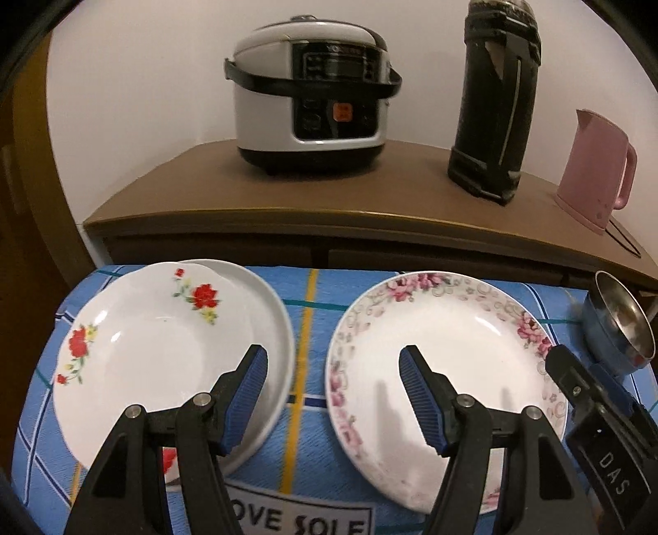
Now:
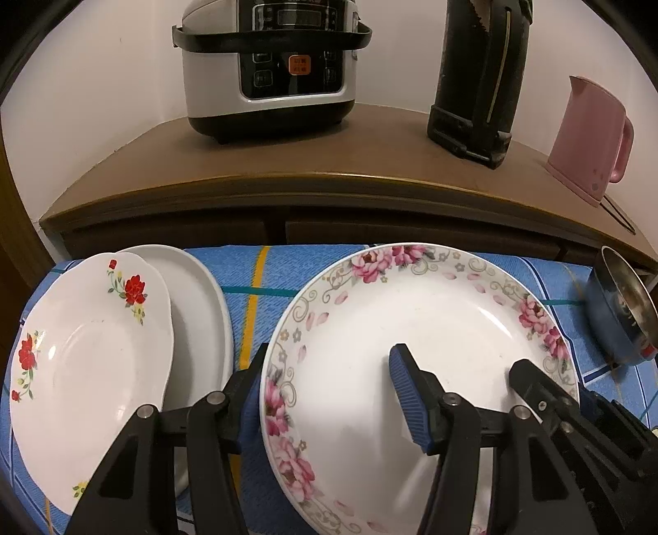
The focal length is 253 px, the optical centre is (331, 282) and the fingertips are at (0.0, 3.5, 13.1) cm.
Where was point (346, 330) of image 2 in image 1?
[383, 336]
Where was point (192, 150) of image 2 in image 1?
[240, 178]
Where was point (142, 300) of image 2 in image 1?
[213, 305]
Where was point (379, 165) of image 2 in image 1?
[407, 204]
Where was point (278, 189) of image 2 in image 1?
[326, 223]
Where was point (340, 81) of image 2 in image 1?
[375, 126]
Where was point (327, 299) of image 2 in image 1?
[369, 312]
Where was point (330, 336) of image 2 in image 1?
[372, 340]
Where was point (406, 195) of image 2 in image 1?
[429, 232]
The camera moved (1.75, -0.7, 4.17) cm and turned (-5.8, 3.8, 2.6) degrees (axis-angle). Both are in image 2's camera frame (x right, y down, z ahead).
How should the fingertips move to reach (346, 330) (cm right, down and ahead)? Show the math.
Match in image 1: (383, 336)
Lens distortion: small
Without the rotation = (383, 336) rotated by (5.8, -3.8, -2.6) degrees = (367, 307)
Parallax in y = 307 - 330 = -23 px
Pixels from centre = 307 - 282 = 25 px
Depth = (focal length × move down - pixels from centre × move ahead) / parallax = (253 × (-0.7) - 25 × 4.17) / (-23) = (-177.1 - 104.25) / (-23) = -281.35 / (-23) = 12.2 cm
Right of the camera = (x - centre x) × depth / focal length = (346 - 331) × 12.2 / 253 = 0.7 cm
Down from the camera = (y - centre y) × depth / focal length = (330 - 282) × 12.2 / 253 = 2.3 cm
From the fingertips = (right, down, depth) - fingertips = (0.7, 2.3, 12.2) - (0.0, 3.5, 13.1) = (0.7, -1.2, -0.9) cm
If I closed now, would that point be between the fingertips? maybe
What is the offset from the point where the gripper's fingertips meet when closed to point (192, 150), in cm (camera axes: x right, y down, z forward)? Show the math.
Match in image 1: (240, 178)
Lens distortion: too large to triangulate
Estimated depth ≈ 22.4 cm
Right of the camera ≈ -15.6 cm
Down from the camera ≈ -14.8 cm
From the fingertips = (right, down, depth) - fingertips = (-15.6, -14.8, 22.4) - (0.0, 3.5, 13.1) = (-15.6, -18.3, 9.3) cm
If I closed now, would that point be between the fingertips? no
